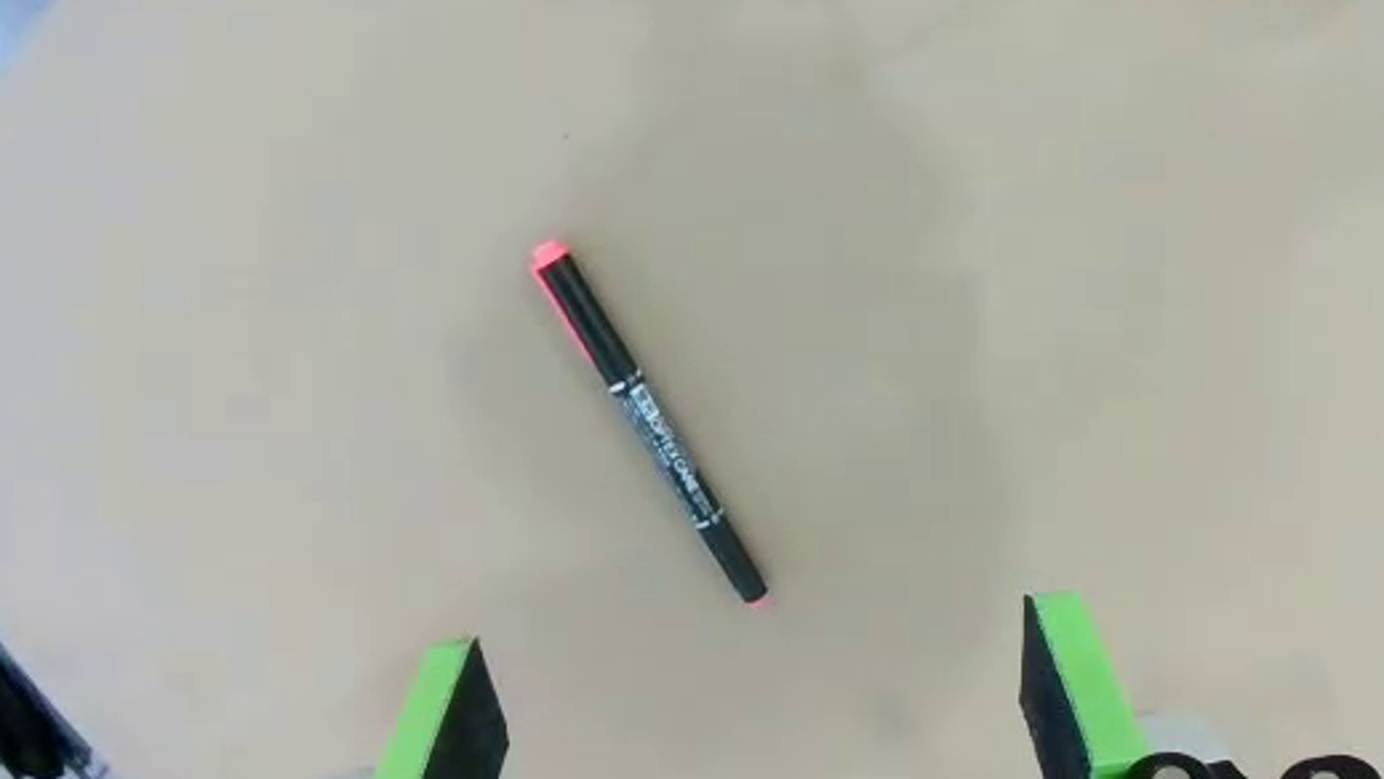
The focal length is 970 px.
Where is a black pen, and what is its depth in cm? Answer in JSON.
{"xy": [564, 284], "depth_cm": 28.4}
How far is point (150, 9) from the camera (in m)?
0.269
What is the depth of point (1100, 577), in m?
0.318
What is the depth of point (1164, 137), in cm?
27.7
